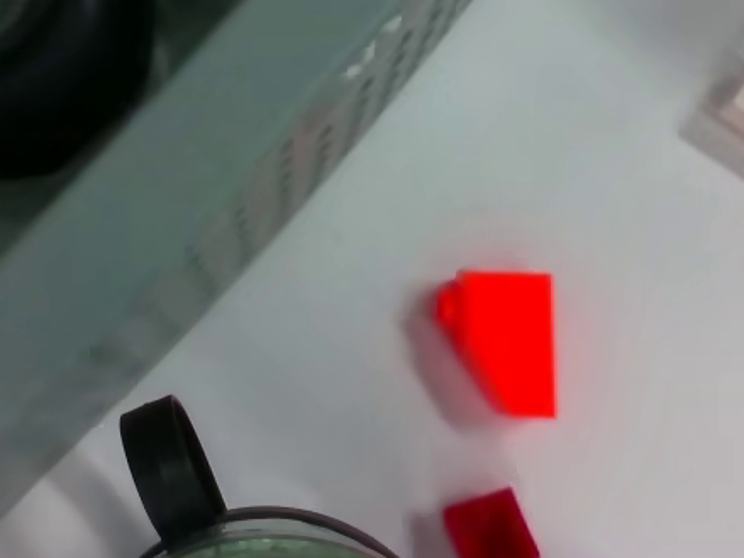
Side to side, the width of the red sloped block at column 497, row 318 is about 2.1 cm.
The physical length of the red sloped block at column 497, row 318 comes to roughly 3.0 cm.
